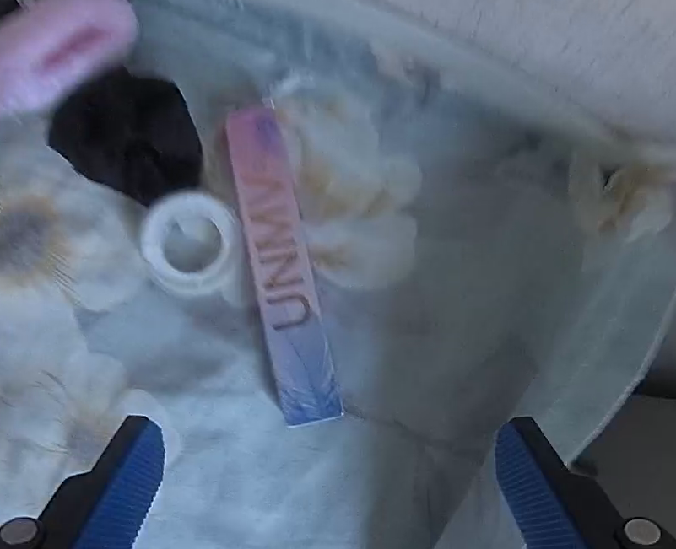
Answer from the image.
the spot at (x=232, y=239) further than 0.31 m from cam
No.
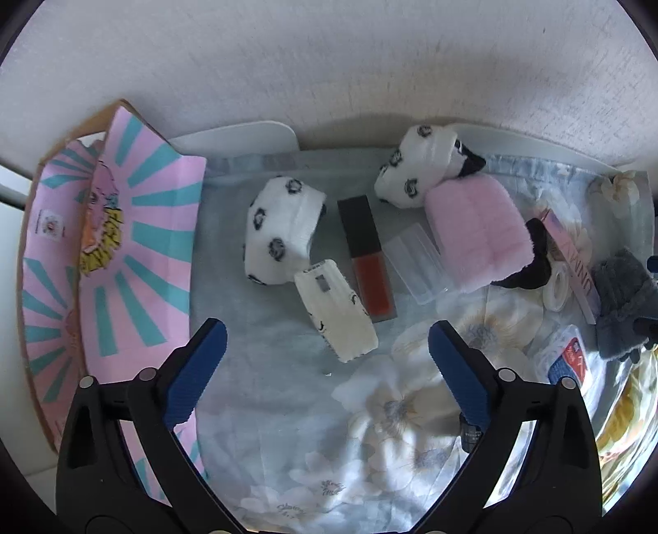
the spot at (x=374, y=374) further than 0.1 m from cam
Yes.
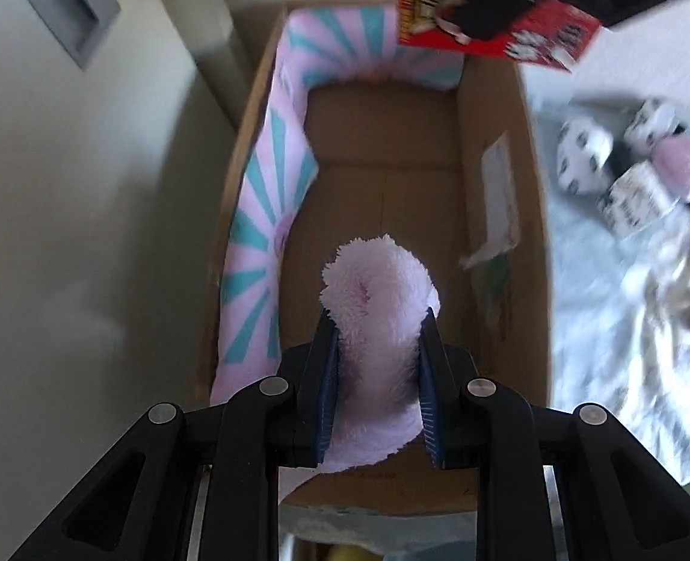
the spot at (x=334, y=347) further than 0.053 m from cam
Yes.
